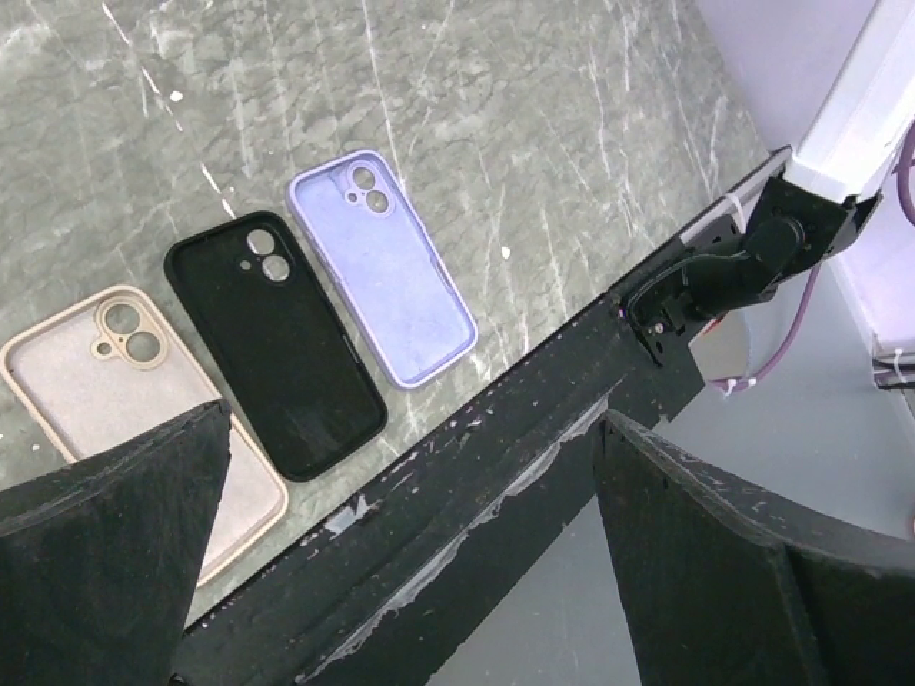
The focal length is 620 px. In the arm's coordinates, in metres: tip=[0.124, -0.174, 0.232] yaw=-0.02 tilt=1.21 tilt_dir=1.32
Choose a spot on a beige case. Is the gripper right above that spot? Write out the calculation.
Beige case: pixel (102, 386)
Where the gripper would land: (207, 463)
Gap right in the picture ≈ -0.056 m
Gap up in the picture ≈ 0.036 m
Picture right, in the arm's axes = (cos(yaw), sin(yaw)) = (cos(-0.02), sin(-0.02)) = (1.000, -0.020)
Picture up, in the arm's axes = (-sin(yaw), cos(yaw)) = (0.020, 1.000)
Move = gap right × picture right + gap up × picture up = -0.056 × (1.000, -0.020) + 0.036 × (0.020, 1.000) = (-0.055, 0.037) m
New position = tip + move = (0.124, -0.174) + (-0.055, 0.037) = (0.069, -0.137) m
Length of the move = √((-0.055)² + 0.037²) = 0.066 m
Lined up (within 0.02 m)? 0.066 ≥ 0.02, so no
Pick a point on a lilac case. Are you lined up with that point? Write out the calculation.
Lilac case: pixel (368, 236)
Where the gripper would land: (207, 463)
Gap right in the picture ≈ 0.084 m
Gap up in the picture ≈ 0.150 m
Picture right, in the arm's axes = (cos(yaw), sin(yaw)) = (cos(-0.02), sin(-0.02)) = (1.000, -0.020)
Picture up, in the arm's axes = (-sin(yaw), cos(yaw)) = (0.020, 1.000)
Move = gap right × picture right + gap up × picture up = 0.084 × (1.000, -0.020) + 0.150 × (0.020, 1.000) = (0.087, 0.148) m
New position = tip + move = (0.124, -0.174) + (0.087, 0.148) = (0.211, -0.026) m
Length of the move = √(0.087² + 0.148²) = 0.172 m
Lined up (within 0.02 m)? 0.172 ≥ 0.02, so no
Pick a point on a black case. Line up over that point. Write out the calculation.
Black case: pixel (266, 322)
Where the gripper would land: (207, 463)
Gap right in the picture ≈ 0.023 m
Gap up in the picture ≈ 0.081 m
Picture right, in the arm's axes = (cos(yaw), sin(yaw)) = (cos(-0.02), sin(-0.02)) = (1.000, -0.020)
Picture up, in the arm's axes = (-sin(yaw), cos(yaw)) = (0.020, 1.000)
Move = gap right × picture right + gap up × picture up = 0.023 × (1.000, -0.020) + 0.081 × (0.020, 1.000) = (0.025, 0.081) m
New position = tip + move = (0.124, -0.174) + (0.025, 0.081) = (0.149, -0.093) m
Length of the move = √(0.025² + 0.081²) = 0.085 m
Lined up already (within 0.02 m)? 0.085 ≥ 0.02, so no
